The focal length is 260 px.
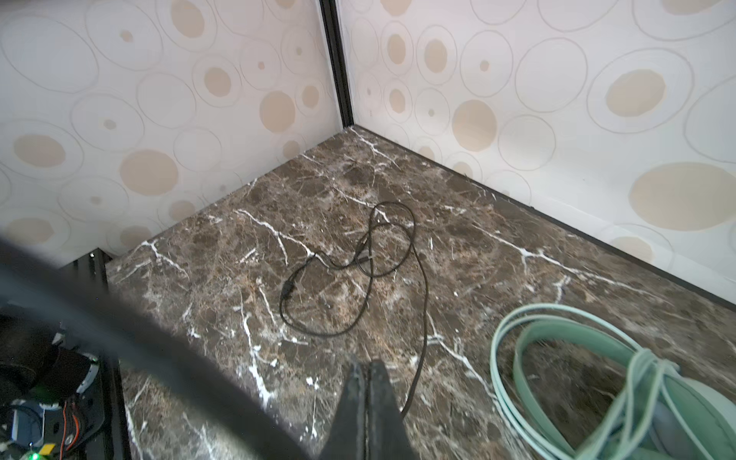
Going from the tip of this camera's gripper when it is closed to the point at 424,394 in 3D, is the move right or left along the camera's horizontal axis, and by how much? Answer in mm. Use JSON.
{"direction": "right", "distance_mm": 75}

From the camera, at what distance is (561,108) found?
423mm

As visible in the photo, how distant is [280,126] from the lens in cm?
74.5

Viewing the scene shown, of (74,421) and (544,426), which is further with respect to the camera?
(74,421)

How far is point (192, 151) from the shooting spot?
2.057 ft

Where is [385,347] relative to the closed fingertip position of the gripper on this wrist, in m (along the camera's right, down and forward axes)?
(0.026, 0.115, 0.283)

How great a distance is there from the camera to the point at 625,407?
251mm

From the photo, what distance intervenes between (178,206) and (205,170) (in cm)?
11.0

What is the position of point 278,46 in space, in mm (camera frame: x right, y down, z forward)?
(-225, -425, 647)

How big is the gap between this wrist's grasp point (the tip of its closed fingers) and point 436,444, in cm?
29.1

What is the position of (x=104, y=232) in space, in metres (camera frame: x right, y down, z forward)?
(-0.599, 0.012, 0.587)

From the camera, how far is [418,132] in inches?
26.85

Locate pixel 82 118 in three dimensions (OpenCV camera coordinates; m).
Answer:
(-0.536, -0.191, 0.484)

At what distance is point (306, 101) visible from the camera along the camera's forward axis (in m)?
0.762

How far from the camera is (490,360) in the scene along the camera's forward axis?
35.1 centimetres

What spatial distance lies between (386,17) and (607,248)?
2.020ft

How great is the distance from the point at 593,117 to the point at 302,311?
54.3 cm

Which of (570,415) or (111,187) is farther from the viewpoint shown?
(111,187)

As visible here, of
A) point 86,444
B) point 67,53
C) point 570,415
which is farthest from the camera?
point 67,53

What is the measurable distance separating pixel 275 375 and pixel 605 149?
59.9 cm

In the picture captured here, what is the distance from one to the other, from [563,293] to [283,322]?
0.443 m

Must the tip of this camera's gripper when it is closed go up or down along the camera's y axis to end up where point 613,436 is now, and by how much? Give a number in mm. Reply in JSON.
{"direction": "down", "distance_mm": 130}

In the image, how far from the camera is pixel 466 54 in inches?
19.41

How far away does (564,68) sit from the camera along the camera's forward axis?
0.394 m

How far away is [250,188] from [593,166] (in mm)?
724

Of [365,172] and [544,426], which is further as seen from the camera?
[365,172]

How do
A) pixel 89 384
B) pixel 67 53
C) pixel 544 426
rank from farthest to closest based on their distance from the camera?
pixel 67 53 → pixel 89 384 → pixel 544 426
